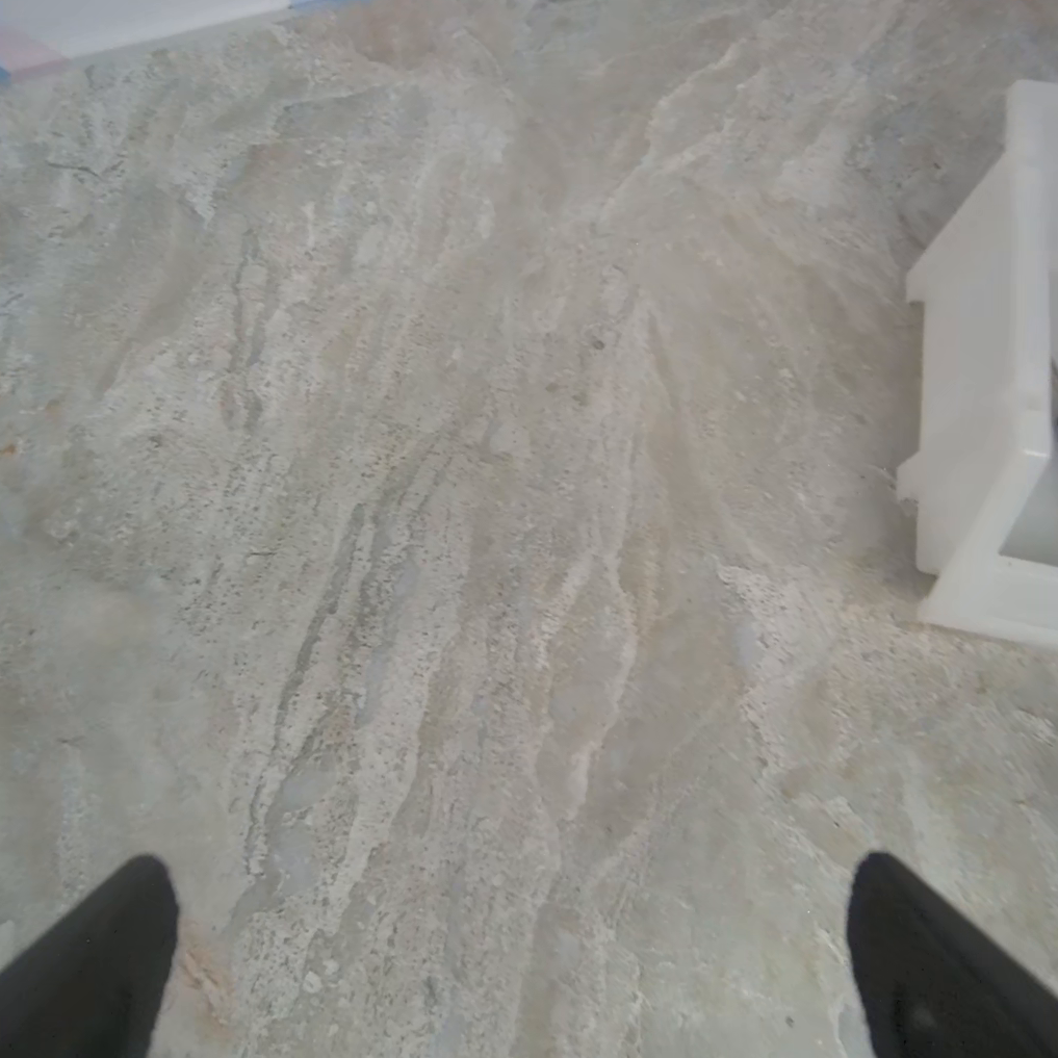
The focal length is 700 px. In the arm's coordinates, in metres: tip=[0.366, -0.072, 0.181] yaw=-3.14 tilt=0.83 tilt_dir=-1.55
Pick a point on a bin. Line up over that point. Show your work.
Bin: pixel (978, 370)
Spot straight below the gripper: (530, 800)
Gap right in the image ≈ 0.151 m
Gap up in the image ≈ 0.127 m
Image right, in the arm's axes = (cos(yaw), sin(yaw)) = (cos(-3.14), sin(-3.14)) = (-1.000, -0.002)
Image up, in the arm's axes = (-sin(yaw), cos(yaw)) = (0.002, -1.000)
Move = gap right × image right + gap up × image up = 0.151 × (-1.000, -0.002) + 0.127 × (0.002, -1.000) = (-0.151, -0.127) m
Goal = tip + move = (0.366, -0.072) + (-0.151, -0.127) = (0.215, -0.199) m
Distance to move = √((-0.151)² + (-0.127)²) = 0.197 m
Lined up to begin with (within 0.02 m)? 0.197 ≥ 0.02, so no
